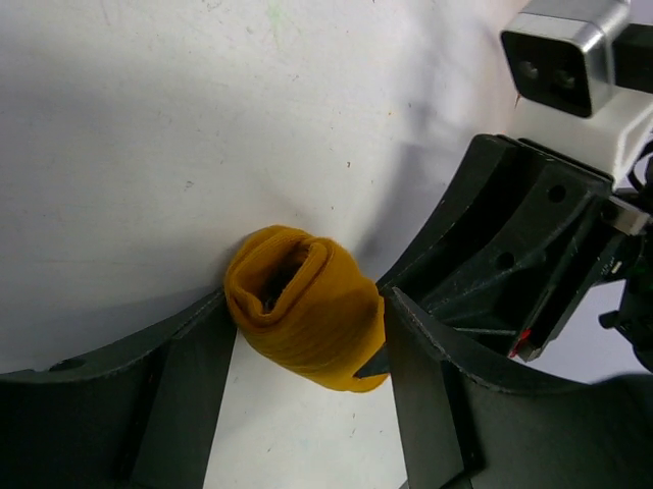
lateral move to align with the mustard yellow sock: left 0.2cm
